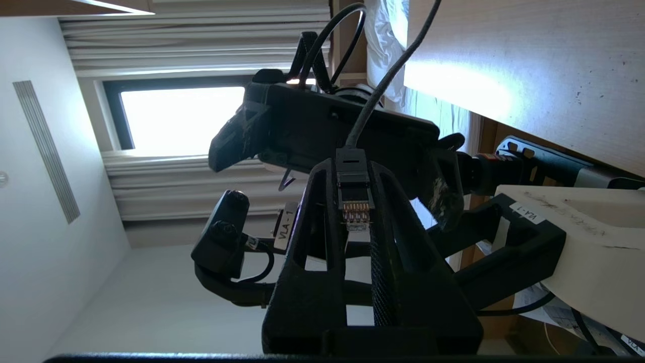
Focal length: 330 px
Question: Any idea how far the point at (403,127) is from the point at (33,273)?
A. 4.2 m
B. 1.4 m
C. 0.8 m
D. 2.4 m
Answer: D

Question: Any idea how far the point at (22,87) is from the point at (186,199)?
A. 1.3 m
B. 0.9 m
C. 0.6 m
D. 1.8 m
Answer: A

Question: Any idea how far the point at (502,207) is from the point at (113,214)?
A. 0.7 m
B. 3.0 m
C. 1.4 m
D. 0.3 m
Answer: B

